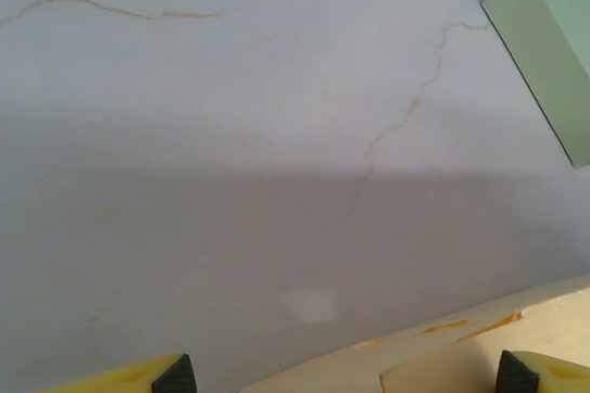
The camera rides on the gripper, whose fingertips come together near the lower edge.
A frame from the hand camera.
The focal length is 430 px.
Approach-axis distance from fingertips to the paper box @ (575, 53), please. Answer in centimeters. About 24.9 cm
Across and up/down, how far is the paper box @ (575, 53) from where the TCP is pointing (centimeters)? 16.3 cm to the right, then 4.6 cm up
